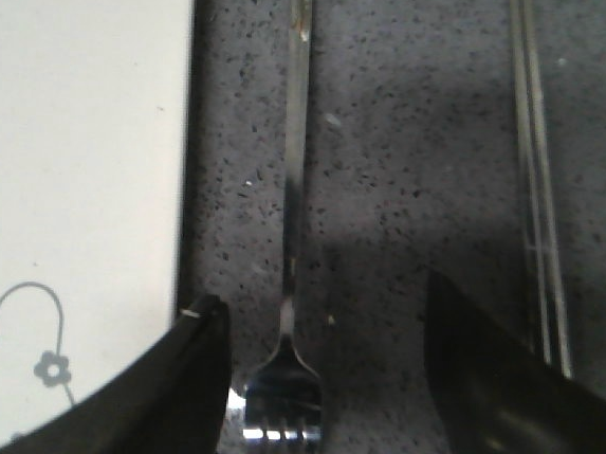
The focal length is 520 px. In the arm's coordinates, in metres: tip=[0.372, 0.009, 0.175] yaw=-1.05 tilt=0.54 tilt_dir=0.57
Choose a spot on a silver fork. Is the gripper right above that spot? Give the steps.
Silver fork: at (282, 412)
Going straight down, the gripper lands at: (338, 313)
Gap right in the image ≈ -0.017 m
Gap up in the image ≈ -0.028 m
Image right, in the arm's axes = (cos(yaw), sin(yaw)) = (cos(-1.05), sin(-1.05)) = (0.498, -0.867)
Image up, in the arm's axes = (-sin(yaw), cos(yaw)) = (0.867, 0.498)
Move = gap right · image right + gap up · image up = -0.017 · (0.498, -0.867) + (-0.028) · (0.867, 0.498) = (-0.033, 0.001) m
New position = tip + move = (0.372, 0.009) + (-0.033, 0.001) = (0.339, 0.010) m
Length of the move = √((-0.033)² + 0.001²) = 0.033 m
Lined up (within 0.02 m)? 0.033 ≥ 0.02, so no
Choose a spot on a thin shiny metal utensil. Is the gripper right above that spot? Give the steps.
Thin shiny metal utensil: at (548, 315)
Going straight down, the gripper lands at: (338, 313)
Gap right in the image ≈ 0.071 m
Gap up in the image ≈ -0.001 m
Image right, in the arm's axes = (cos(yaw), sin(yaw)) = (cos(-1.05), sin(-1.05)) = (0.498, -0.867)
Image up, in the arm's axes = (-sin(yaw), cos(yaw)) = (0.867, 0.498)
Move = gap right · image right + gap up · image up = 0.071 · (0.498, -0.867) + (-0.001) · (0.867, 0.498) = (0.034, -0.062) m
New position = tip + move = (0.372, 0.009) + (0.034, -0.062) = (0.406, -0.053) m
Length of the move = √(0.034² + (-0.062)²) = 0.071 m
Lined up (within 0.02 m)? 0.071 ≥ 0.02, so no
